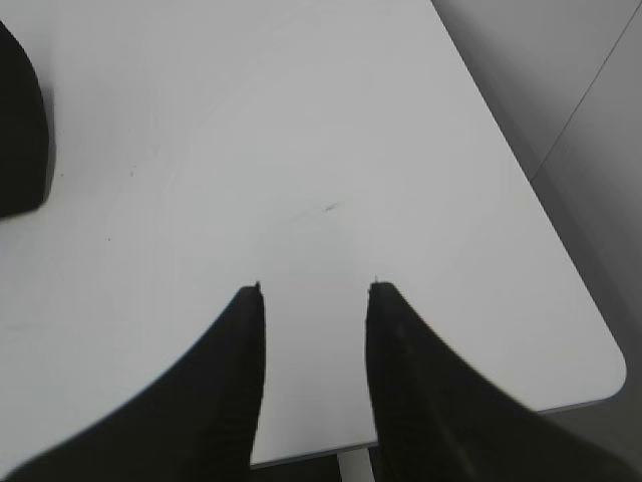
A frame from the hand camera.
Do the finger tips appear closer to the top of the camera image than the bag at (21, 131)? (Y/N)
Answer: N.
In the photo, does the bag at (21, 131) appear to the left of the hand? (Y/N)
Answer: Y
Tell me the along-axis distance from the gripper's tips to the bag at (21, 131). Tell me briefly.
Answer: Roughly 0.267 metres ahead of the tips.
